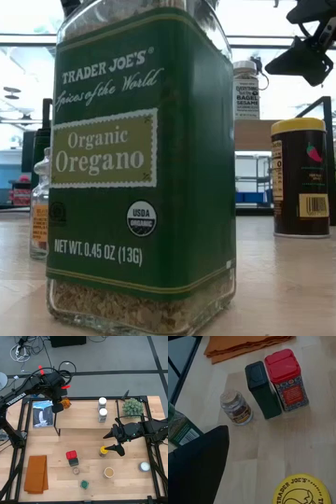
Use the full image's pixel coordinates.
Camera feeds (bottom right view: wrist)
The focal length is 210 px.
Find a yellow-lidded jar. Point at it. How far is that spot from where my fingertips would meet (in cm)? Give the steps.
Where the fingertips would meet: at (294, 435), depth ≈ 10.9 cm
Yellow-lidded jar: at (302, 494), depth ≈ 16.9 cm
Forward = object depth − fingertip depth = 16.9 − 10.9 = 6.0 cm
Right of the fingertips ≈ 1.2 cm
Down from the fingertips ≈ 5.8 cm
Total distance = √(forward² + right² + down²) = √(6.0² + 1.2² + 5.8²) = 8.4 cm
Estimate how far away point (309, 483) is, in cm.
17.4
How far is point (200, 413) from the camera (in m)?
0.423
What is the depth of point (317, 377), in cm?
39.4
